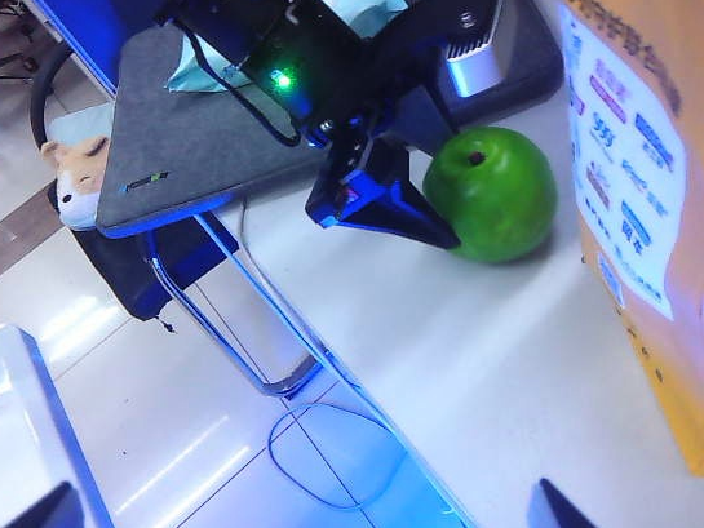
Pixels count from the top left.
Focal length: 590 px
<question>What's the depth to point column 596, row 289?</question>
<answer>The z-distance from the camera to point column 596, row 289 is 13.5 in.</answer>
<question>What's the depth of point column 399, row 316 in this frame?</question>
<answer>From the look of it, point column 399, row 316 is 15.0 in from the camera.</answer>
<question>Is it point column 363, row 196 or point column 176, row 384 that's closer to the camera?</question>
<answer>The nearer to the camera, of point column 363, row 196 and point column 176, row 384, is point column 363, row 196.</answer>
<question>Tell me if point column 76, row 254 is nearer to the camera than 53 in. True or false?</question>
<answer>false</answer>
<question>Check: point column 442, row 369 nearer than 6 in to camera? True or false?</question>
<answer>false</answer>
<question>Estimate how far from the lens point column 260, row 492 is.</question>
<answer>From the viewpoint of this photo, point column 260, row 492 is 48.3 in away.</answer>
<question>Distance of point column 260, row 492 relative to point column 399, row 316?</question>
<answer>The 3D distance between point column 399, row 316 and point column 260, row 492 comes to 38.5 in.</answer>
